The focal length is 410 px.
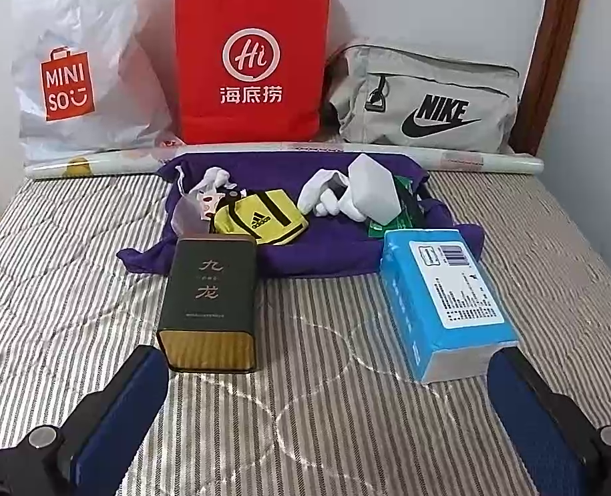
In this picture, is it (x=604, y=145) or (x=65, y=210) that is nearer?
(x=65, y=210)

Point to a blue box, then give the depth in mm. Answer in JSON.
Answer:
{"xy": [442, 307], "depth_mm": 345}

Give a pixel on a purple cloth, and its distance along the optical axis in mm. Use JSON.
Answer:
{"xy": [308, 254], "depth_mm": 430}

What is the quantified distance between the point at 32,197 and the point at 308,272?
439mm

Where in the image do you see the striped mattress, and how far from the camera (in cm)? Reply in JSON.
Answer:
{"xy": [308, 427], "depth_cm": 31.8}

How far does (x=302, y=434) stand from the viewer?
1.025ft

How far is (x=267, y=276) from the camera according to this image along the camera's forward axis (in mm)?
438

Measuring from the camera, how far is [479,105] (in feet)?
2.06

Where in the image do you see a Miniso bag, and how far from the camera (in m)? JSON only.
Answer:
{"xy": [88, 67], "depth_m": 0.470}

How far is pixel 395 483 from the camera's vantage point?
0.923 ft

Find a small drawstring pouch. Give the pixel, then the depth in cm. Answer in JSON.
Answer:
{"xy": [195, 207], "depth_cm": 49.2}

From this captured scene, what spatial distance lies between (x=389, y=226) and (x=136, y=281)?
11.62 inches

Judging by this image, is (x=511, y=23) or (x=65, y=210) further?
(x=511, y=23)

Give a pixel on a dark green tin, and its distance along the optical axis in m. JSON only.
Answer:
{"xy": [210, 304], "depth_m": 0.328}

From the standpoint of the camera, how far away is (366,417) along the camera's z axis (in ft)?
1.07

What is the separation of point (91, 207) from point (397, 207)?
0.41 meters

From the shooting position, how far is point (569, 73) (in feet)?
2.21

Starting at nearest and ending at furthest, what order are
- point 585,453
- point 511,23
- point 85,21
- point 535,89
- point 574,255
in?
point 585,453 < point 85,21 < point 574,255 < point 511,23 < point 535,89

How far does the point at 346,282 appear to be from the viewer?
0.45 metres

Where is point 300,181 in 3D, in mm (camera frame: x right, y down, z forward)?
(-7, -94, 580)

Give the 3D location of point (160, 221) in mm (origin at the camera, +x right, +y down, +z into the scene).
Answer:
(-186, -32, 503)

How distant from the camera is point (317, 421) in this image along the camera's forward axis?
1.057ft

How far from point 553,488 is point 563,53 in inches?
35.36
